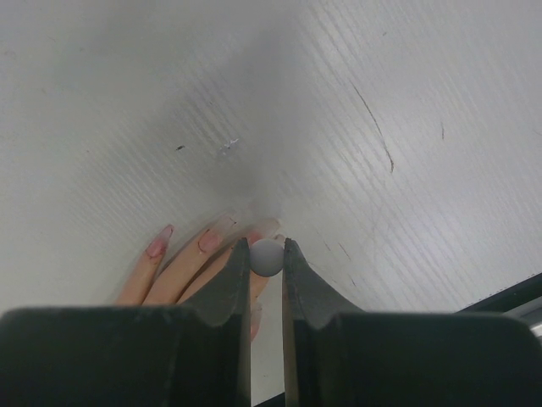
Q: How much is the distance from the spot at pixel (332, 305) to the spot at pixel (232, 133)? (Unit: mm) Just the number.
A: 109
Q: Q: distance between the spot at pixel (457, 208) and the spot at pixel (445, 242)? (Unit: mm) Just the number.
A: 21
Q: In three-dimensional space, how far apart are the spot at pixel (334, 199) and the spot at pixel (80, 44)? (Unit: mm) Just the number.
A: 140
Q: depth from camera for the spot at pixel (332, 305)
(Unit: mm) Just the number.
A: 77
